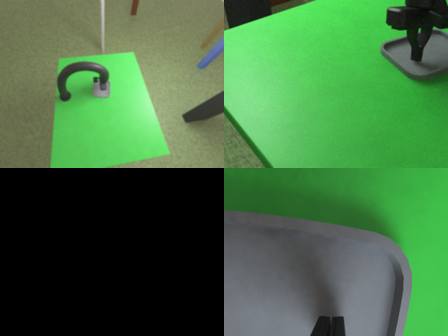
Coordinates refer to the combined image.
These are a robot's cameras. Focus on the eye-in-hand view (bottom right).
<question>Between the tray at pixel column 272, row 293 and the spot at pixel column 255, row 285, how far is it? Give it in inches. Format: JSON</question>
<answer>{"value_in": 0.4}</answer>
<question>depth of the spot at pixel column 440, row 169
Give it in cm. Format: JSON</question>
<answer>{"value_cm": 11.6}</answer>
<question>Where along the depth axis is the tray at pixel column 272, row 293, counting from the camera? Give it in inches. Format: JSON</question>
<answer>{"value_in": 3.5}</answer>
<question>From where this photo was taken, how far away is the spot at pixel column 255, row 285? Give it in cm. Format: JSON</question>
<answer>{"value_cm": 8.6}</answer>
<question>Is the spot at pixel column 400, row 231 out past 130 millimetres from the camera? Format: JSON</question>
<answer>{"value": false}</answer>
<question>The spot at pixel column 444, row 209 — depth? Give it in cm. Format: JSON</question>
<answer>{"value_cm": 11.3}</answer>
